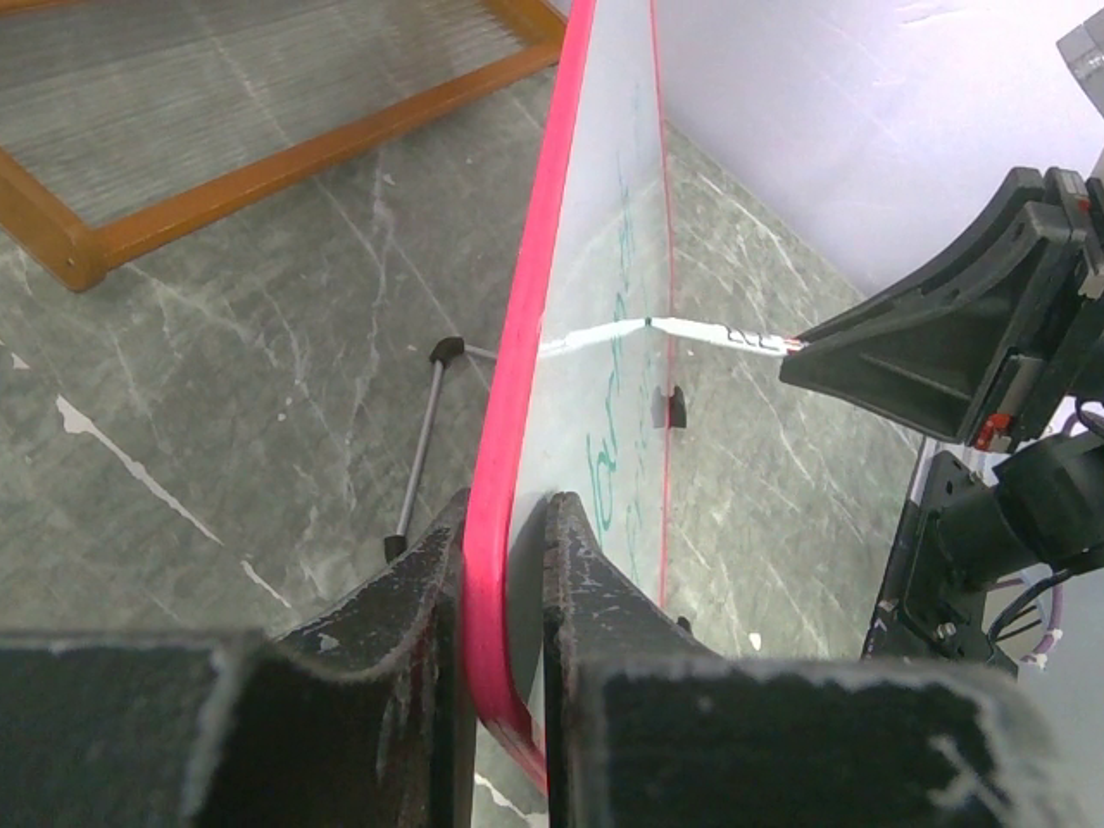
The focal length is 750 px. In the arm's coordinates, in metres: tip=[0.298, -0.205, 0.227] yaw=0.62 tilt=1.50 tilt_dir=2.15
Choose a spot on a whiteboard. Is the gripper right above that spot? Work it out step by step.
Whiteboard: pixel (573, 439)
Where the gripper would land: (517, 506)
Error right in the image ≈ 0.009 m
Error up in the image ≈ 0.014 m
Image right, in the arm's axes = (cos(yaw), sin(yaw)) = (cos(0.62), sin(0.62)) = (0.814, 0.581)
Image up, in the arm's axes = (-sin(yaw), cos(yaw)) = (-0.581, 0.814)
Move = error right × image right + error up × image up = 0.009 × (0.814, 0.581) + 0.014 × (-0.581, 0.814) = (-0.001, 0.017) m
New position = tip + move = (0.298, -0.205) + (-0.001, 0.017) = (0.297, -0.188) m
Length of the move = √((-0.001)² + 0.017²) = 0.017 m
Lined up (within 0.02 m)? 0.017 < 0.02, so yes
